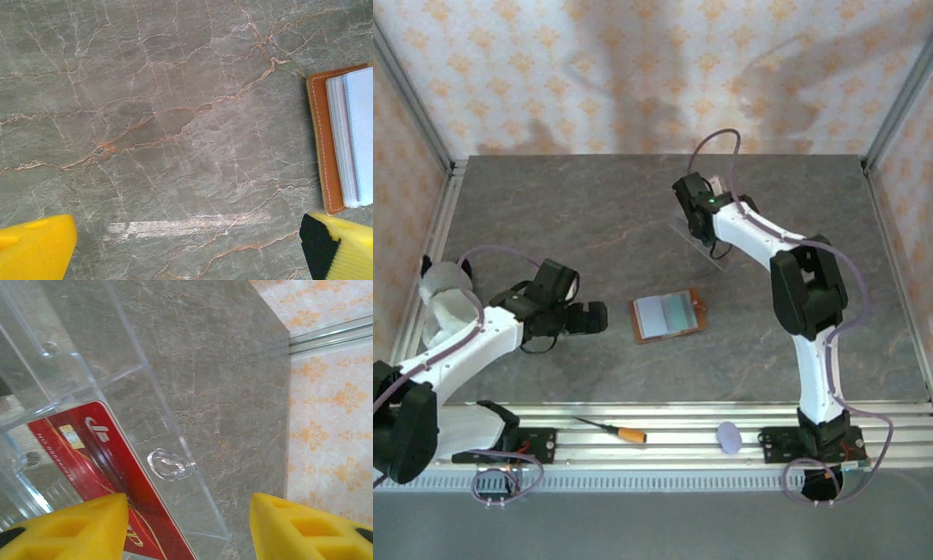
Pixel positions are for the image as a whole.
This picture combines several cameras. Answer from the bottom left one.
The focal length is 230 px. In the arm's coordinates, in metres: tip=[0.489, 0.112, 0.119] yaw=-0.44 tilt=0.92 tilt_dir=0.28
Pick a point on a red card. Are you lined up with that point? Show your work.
Red card: at (99, 473)
Going straight down, the gripper lands at: (92, 476)
Offset right in the picture ≈ -0.027 m, ignoring height (the point only appears right of the landing spot because of the viewpoint)
Offset up in the picture ≈ 0.012 m
Picture right, in the arm's axes = (cos(yaw), sin(yaw)) = (cos(-0.44), sin(-0.44)) = (0.905, -0.426)
Picture up, in the arm's axes = (-sin(yaw), cos(yaw)) = (0.426, 0.905)
Move = offset right · picture right + offset up · picture up = -0.027 · (0.905, -0.426) + 0.012 · (0.426, 0.905) = (-0.019, 0.022) m
Goal = tip + move = (0.489, 0.112) + (-0.019, 0.022) = (0.470, 0.134) m
Length of the move = √((-0.019)² + 0.022²) = 0.029 m
Lined up (within 0.02 m)? 0.029 ≥ 0.02, so no
